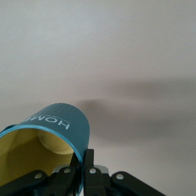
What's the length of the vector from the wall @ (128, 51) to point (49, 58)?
5.5 inches
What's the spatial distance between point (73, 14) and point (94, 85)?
4.8 inches
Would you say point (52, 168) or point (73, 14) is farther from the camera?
point (73, 14)
